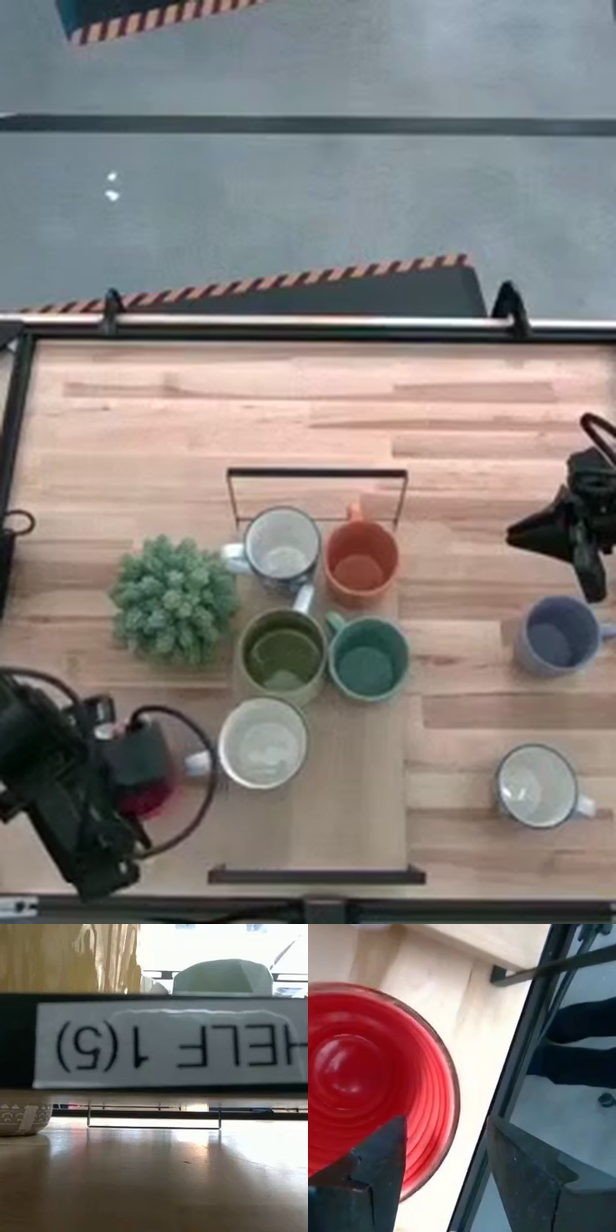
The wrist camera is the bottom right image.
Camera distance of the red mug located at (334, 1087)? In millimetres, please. around 171 millimetres
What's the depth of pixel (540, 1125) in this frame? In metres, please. around 1.330 metres
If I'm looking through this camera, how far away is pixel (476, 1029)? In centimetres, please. around 21.7 centimetres
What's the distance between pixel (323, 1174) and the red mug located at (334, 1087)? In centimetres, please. around 12.6 centimetres
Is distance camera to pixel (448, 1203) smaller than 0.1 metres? nope
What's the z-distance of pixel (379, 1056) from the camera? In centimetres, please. around 17.4 centimetres
